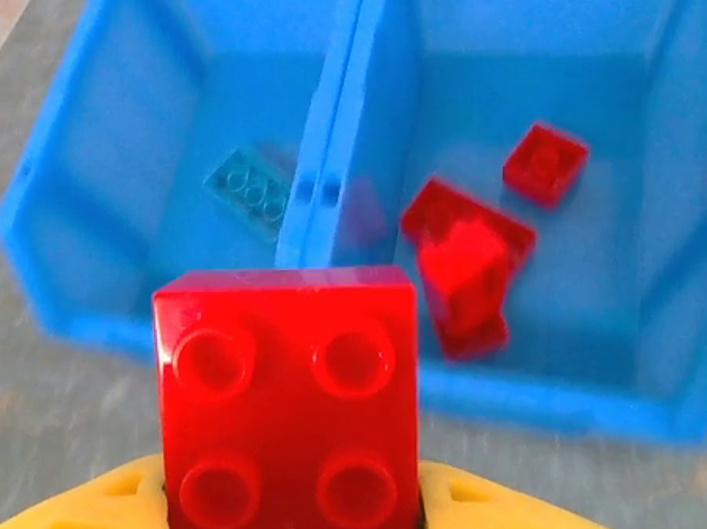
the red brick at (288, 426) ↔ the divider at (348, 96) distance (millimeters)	207
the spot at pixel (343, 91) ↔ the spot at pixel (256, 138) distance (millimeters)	149
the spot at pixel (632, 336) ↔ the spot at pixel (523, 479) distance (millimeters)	87
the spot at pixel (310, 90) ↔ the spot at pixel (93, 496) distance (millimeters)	357
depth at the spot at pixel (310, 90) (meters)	0.402
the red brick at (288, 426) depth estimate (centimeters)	7.2
